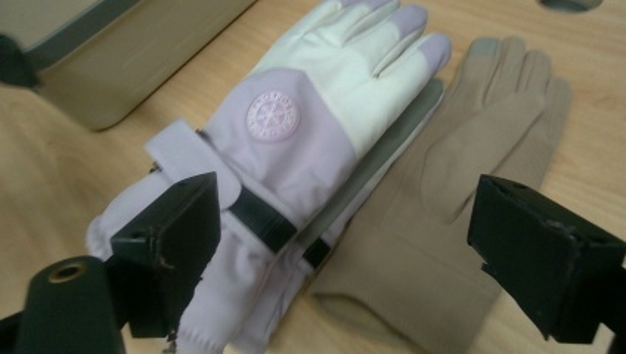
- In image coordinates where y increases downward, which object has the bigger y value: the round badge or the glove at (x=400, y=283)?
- The glove
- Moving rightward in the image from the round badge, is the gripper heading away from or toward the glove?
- Toward
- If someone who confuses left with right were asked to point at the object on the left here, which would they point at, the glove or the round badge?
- The glove
